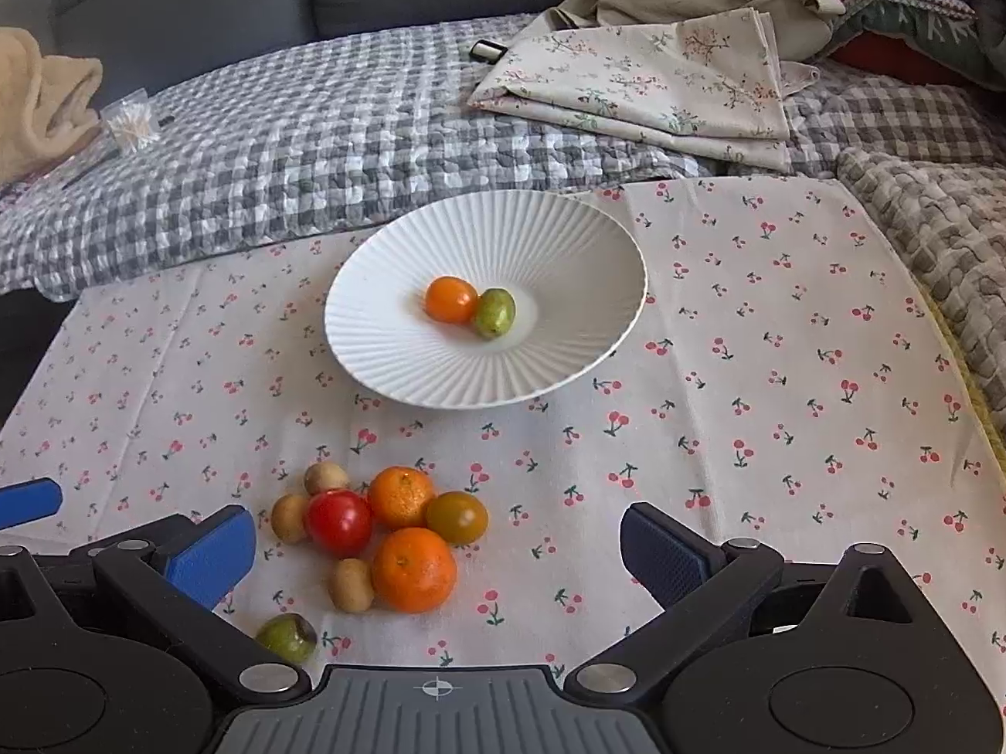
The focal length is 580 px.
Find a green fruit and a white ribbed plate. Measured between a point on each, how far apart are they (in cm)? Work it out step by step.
Green fruit: at (286, 637), depth ≈ 26.5 cm
White ribbed plate: at (555, 239), depth ≈ 41.7 cm
Difference across the image ≈ 28.5 cm
Depth difference = 41.7 - 26.5 = 15.2 cm
Total distance = sqrt(difference across the image^2 + depth difference^2) = sqrt(28.5^2 + 15.2^2) = 32.3 cm
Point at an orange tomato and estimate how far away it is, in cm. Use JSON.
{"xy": [450, 299], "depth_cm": 39.5}
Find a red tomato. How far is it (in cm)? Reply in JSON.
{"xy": [338, 519], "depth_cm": 29.7}
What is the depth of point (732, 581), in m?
0.074
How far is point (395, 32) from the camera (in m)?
0.805
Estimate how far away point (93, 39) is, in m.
0.879
